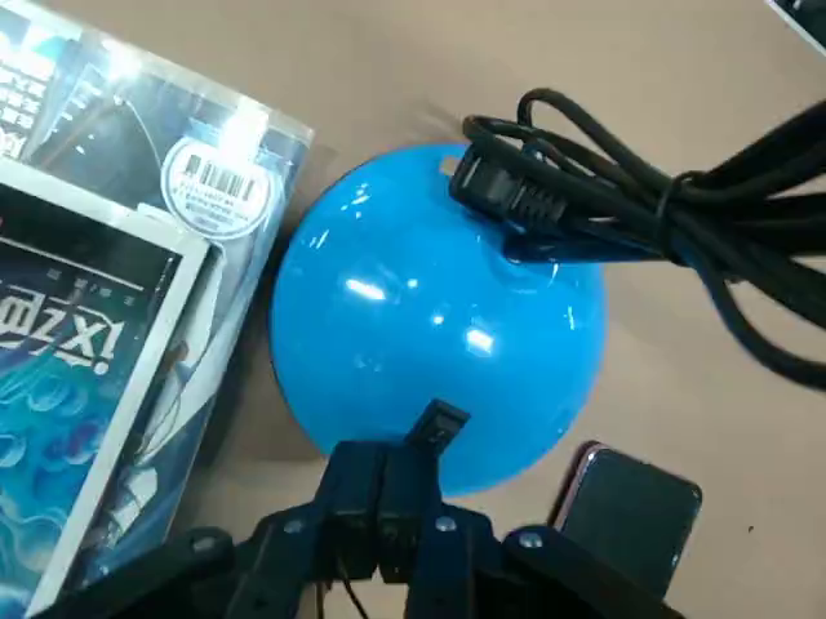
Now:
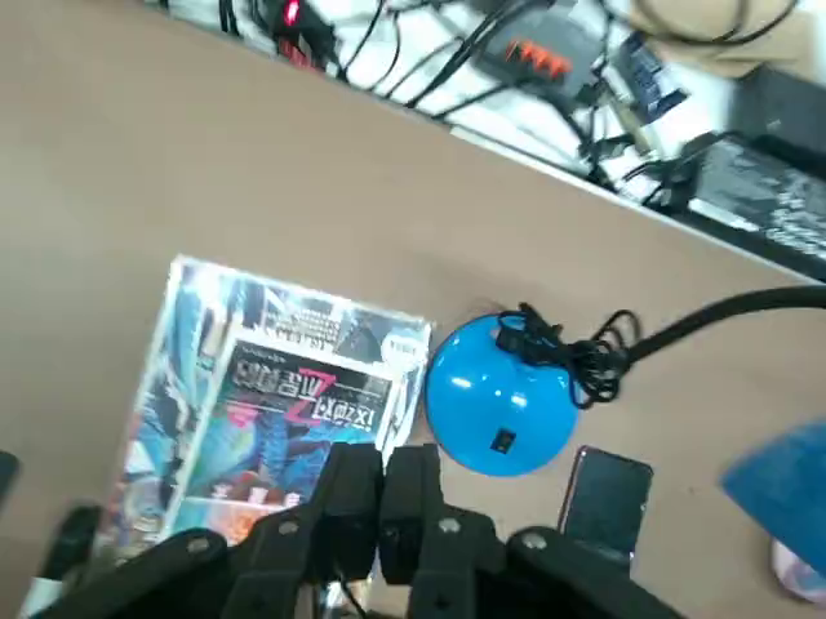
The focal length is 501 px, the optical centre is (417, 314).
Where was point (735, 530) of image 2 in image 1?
[804, 596]
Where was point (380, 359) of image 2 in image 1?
[156, 198]
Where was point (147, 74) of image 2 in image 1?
out of view
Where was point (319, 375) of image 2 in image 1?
out of view
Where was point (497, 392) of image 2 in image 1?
[437, 318]
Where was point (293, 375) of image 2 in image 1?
out of view
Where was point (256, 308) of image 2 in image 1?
out of view
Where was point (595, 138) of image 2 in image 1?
out of view
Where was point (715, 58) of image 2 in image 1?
out of view
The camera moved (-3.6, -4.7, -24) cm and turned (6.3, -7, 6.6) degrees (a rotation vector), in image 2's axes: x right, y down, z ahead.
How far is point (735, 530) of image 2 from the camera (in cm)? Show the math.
Same point in image 1: (804, 596)
Lens distortion: small
With the camera's turn undone = (804, 596) rotated by (-6.3, 7, -6.6) degrees = (989, 654)
Disparity in x = 989 − 735 = 254 px
Pixels from centre = 989 − 417 = 572 px
Depth = (focal length × move right − pixels from centre × move ahead) / disparity = (501 × (-3.6) − 572 × (-24)) / 254 = (-1803.6 − (-13728)) / 254 = 11924.4 / 254 = 46.9 cm
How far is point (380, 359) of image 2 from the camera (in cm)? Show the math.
Same point in image 1: (156, 198)
Lens distortion: small
With the camera's turn undone = (156, 198) rotated by (-6.3, 7, -6.6) degrees = (225, 284)
Disparity in x = 225 − 380 = -155 px
Pixels from centre = 225 − 417 = -192 px
Depth = (focal length × move right − pixels from centre × move ahead) / disparity = (501 × (-3.6) − (-192) × (-24)) / (-155) = (-1803.6 − 4608) / (-155) = -6411.6 / (-155) = 41.4 cm
